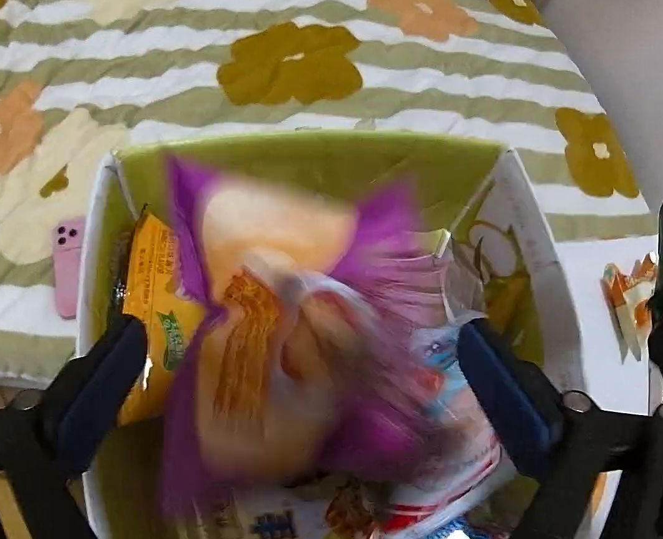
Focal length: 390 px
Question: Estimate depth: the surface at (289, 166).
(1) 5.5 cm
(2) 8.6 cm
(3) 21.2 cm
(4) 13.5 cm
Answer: (3)

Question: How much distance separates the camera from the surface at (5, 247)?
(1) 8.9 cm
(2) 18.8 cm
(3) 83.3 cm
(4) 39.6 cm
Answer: (4)

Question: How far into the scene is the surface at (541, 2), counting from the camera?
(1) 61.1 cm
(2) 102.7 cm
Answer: (2)

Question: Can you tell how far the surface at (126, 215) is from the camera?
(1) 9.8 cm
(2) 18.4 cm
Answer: (2)

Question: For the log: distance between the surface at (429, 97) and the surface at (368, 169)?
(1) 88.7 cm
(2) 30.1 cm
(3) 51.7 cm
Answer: (3)

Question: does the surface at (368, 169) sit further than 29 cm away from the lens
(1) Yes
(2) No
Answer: (2)

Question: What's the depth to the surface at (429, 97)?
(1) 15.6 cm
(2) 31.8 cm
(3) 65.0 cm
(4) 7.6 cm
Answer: (3)

